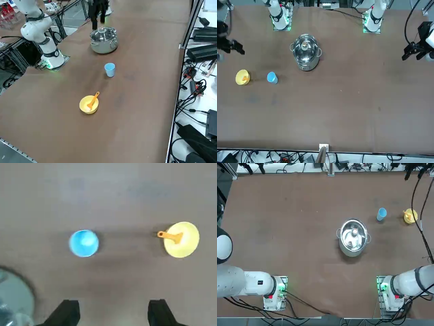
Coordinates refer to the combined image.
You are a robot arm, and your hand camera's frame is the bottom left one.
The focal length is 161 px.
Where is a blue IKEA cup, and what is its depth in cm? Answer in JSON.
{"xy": [83, 242], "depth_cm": 52.1}
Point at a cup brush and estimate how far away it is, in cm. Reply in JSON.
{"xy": [168, 236], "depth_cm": 50.8}
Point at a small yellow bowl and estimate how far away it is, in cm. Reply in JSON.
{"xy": [183, 241], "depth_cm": 56.5}
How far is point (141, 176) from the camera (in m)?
0.492
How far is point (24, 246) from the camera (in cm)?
50.8
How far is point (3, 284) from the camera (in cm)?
44.8
